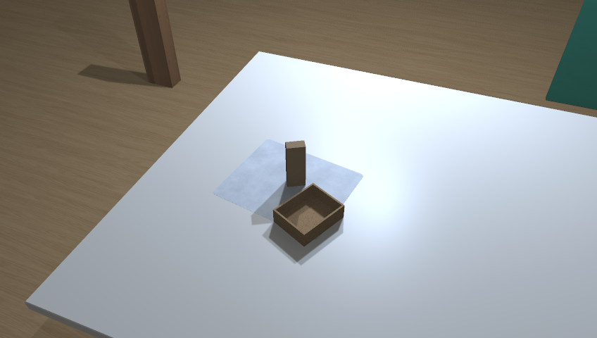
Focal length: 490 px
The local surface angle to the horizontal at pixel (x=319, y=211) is 0°.
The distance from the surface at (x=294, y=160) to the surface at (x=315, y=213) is 141mm.
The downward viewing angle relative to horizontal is 42°.
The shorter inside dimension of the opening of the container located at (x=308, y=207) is 99mm.
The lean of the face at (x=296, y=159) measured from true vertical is 0°.
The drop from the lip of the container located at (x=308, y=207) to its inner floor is 38mm.
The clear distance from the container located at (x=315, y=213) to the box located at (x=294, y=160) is 39mm.
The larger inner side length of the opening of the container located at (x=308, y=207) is 126mm.
